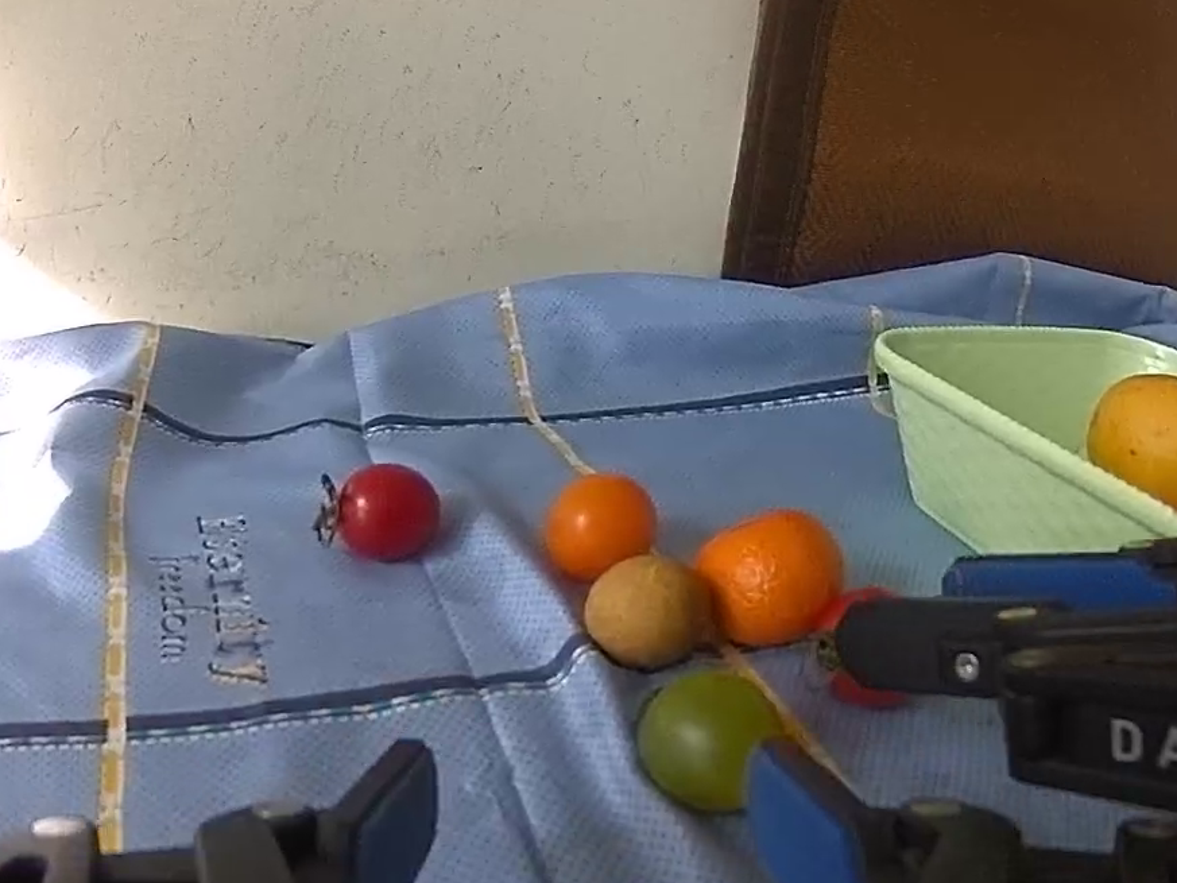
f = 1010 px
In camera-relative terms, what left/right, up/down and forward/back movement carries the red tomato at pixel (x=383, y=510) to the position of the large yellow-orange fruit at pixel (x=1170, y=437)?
9.6 inches right / 1.0 inches up / 1.1 inches forward
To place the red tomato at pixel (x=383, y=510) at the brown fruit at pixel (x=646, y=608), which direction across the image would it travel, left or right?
right
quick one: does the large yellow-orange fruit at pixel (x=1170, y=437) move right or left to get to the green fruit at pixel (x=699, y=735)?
left
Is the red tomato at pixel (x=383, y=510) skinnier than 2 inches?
yes
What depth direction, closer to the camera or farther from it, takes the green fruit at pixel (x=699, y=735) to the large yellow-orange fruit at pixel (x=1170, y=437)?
farther
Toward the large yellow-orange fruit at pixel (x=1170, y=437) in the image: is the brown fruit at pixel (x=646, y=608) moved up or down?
up
